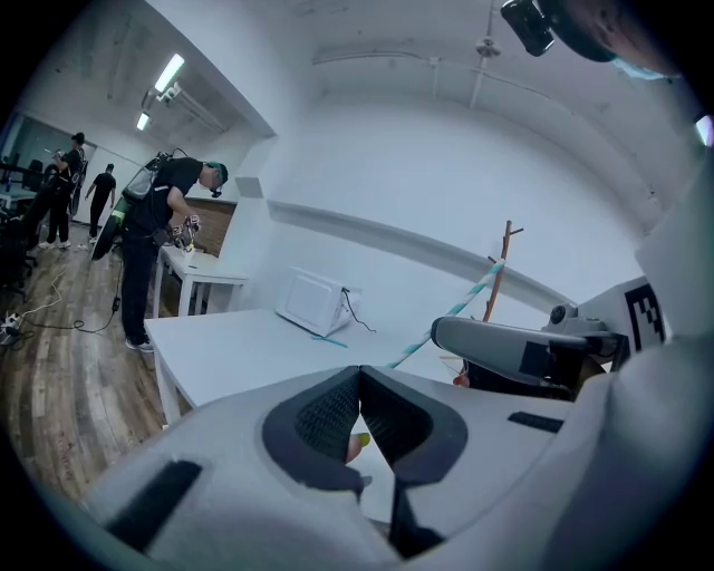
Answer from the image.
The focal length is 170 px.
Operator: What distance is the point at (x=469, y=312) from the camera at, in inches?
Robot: Maybe 41.9 inches.
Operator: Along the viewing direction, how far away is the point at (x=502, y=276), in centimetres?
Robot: 102.5 centimetres.
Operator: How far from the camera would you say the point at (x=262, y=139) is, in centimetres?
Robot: It's roughly 128.3 centimetres from the lens.
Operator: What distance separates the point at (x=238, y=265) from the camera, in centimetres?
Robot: Depth: 142.1 centimetres.
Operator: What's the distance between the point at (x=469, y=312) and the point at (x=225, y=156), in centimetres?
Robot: My estimate is 362.4 centimetres.
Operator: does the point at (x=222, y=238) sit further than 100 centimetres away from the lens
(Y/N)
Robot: Y.
